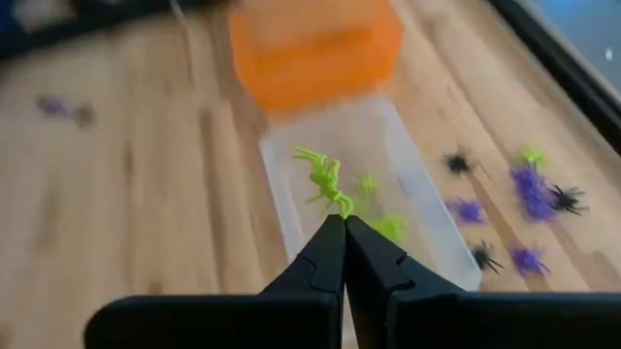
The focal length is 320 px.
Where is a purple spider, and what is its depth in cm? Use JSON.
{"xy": [525, 256], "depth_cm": 27.2}
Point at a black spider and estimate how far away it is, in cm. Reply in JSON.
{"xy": [566, 200], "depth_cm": 28.8}
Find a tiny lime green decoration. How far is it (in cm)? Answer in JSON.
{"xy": [531, 155], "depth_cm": 31.2}
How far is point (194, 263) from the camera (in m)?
0.316
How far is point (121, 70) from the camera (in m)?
0.466
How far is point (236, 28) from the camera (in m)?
0.375
